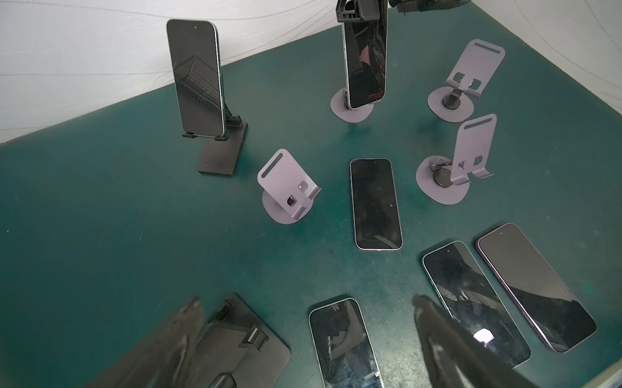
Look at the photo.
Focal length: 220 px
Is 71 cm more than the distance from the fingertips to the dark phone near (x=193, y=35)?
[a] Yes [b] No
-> [a]
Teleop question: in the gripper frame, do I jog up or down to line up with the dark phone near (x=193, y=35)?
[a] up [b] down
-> [a]
